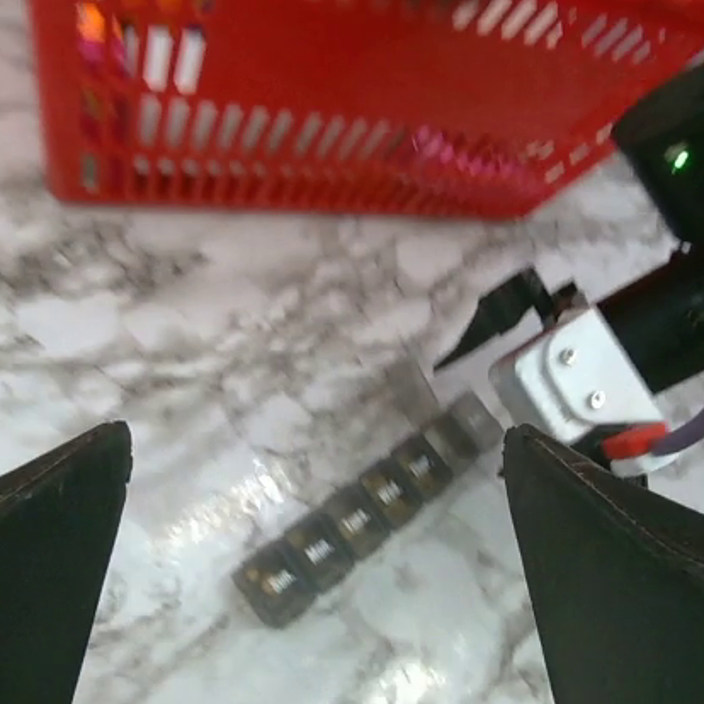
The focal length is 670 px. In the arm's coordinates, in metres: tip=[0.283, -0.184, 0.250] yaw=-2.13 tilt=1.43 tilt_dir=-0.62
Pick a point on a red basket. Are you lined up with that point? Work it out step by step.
Red basket: pixel (449, 79)
Spot straight below the gripper: (160, 615)
Offset right in the image ≈ 0.096 m
Offset up in the image ≈ 0.261 m
Image right, in the arm's axes = (cos(yaw), sin(yaw)) = (cos(-2.13), sin(-2.13)) = (-0.531, -0.848)
Image up, in the arm's axes = (-sin(yaw), cos(yaw)) = (0.848, -0.531)
Move = offset right × image right + offset up × image up = 0.096 × (-0.531, -0.848) + 0.261 × (0.848, -0.531) = (0.170, -0.220) m
New position = tip + move = (0.283, -0.184) + (0.170, -0.220) = (0.453, -0.404) m
Distance to move = √(0.170² + (-0.220)²) = 0.278 m
Lined up (within 0.02 m)? 0.278 ≥ 0.02, so no
